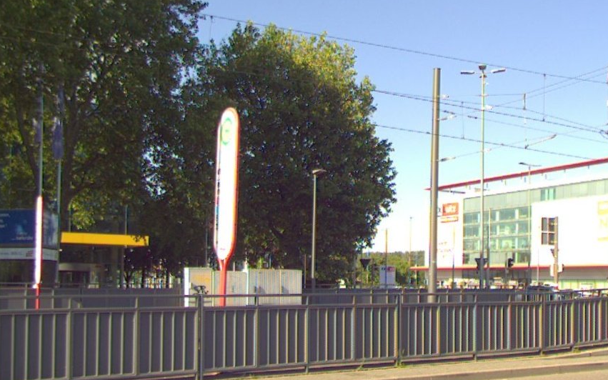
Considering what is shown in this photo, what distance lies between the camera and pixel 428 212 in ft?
84.4

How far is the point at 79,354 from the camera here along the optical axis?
7252mm

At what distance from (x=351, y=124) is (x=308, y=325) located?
3436 cm

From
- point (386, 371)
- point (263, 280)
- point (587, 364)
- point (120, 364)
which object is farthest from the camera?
point (263, 280)

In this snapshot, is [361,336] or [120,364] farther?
[361,336]

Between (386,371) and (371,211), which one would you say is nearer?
(386,371)

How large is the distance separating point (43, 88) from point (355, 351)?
73.4ft

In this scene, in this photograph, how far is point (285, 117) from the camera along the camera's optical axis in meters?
42.1

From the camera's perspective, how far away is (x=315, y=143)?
4183 cm

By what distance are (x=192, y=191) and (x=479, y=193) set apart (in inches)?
689

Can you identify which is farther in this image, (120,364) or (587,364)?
(587,364)

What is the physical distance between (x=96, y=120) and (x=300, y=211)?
1554cm

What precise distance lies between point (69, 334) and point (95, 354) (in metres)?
0.33

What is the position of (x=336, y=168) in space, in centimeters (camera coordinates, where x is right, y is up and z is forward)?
(196, 118, 4260)

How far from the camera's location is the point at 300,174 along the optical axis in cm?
4061

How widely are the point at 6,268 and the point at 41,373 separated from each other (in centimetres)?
5134

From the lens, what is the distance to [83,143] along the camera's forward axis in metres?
45.0

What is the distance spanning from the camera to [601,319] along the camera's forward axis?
11663mm

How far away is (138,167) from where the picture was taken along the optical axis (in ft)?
120

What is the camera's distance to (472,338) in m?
10.1

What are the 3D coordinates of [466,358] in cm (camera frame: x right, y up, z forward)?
(229, -228, 968)

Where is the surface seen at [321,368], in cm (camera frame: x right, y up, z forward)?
(22, -215, 867)

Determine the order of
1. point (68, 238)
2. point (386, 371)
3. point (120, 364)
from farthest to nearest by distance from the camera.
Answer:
point (68, 238) > point (386, 371) > point (120, 364)
